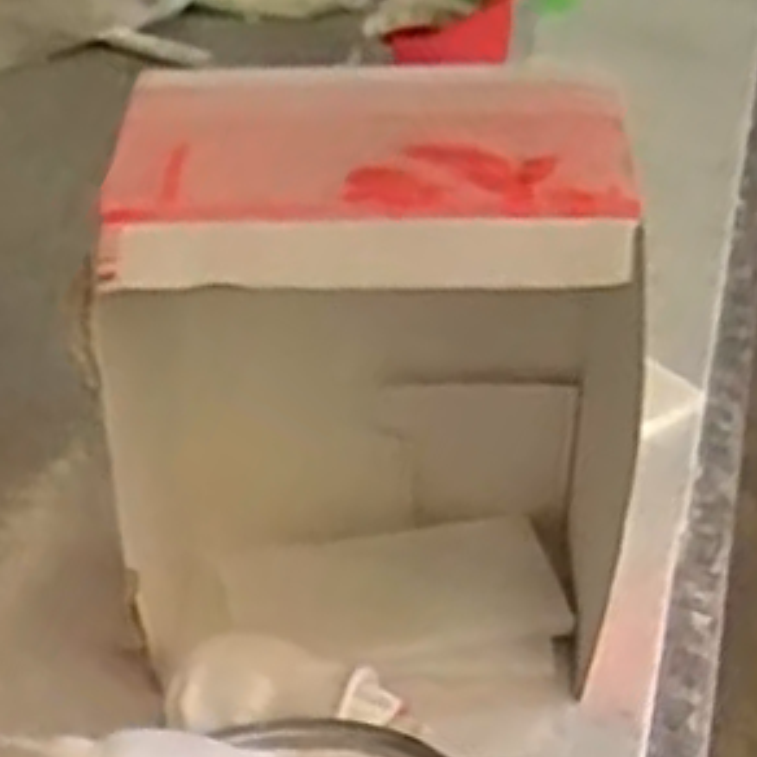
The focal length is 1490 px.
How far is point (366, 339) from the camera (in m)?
0.53
